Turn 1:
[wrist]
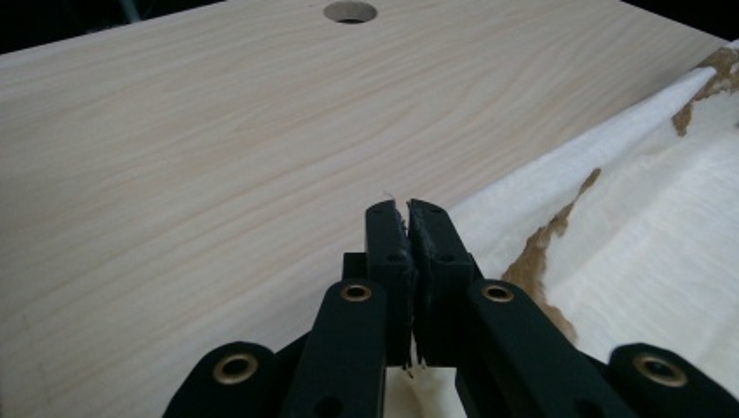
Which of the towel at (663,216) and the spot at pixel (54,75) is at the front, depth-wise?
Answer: towel at (663,216)
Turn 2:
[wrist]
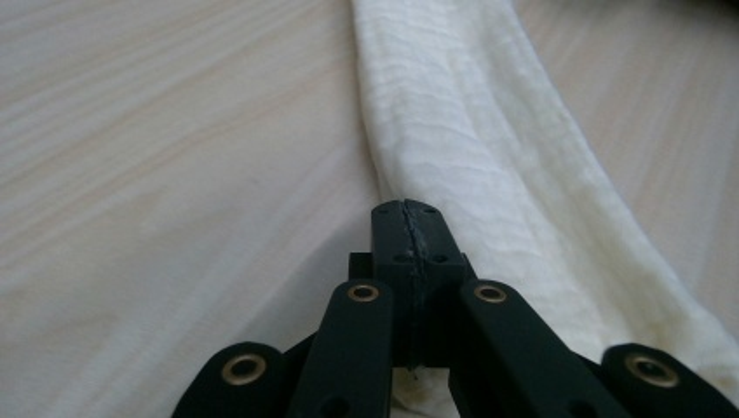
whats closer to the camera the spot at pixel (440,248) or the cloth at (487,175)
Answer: spot at pixel (440,248)
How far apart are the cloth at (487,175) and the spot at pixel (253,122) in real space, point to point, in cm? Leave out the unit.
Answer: 8.2
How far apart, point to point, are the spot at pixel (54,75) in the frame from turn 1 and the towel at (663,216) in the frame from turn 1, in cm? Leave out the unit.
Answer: 40.3
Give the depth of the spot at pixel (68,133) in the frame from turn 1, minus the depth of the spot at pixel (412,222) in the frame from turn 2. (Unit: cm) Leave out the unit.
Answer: 14.1
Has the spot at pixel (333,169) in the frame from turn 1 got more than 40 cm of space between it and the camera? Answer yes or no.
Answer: No.
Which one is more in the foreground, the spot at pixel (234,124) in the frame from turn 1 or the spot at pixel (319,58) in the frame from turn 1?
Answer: spot at pixel (234,124) in the frame from turn 1
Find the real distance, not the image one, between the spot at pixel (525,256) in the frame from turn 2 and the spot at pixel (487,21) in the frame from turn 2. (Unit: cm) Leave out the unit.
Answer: 12.1
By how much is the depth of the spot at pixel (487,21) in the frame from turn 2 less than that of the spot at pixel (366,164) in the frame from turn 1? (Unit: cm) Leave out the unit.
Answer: 5.0
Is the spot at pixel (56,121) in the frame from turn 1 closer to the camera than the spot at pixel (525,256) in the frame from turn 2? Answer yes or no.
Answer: No.
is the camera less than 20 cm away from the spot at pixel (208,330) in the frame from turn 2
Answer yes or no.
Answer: Yes.
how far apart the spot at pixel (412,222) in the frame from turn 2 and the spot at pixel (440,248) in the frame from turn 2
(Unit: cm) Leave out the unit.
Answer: 1.3
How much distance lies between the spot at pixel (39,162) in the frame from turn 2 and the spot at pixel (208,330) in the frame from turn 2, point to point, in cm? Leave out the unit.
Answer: 7.6
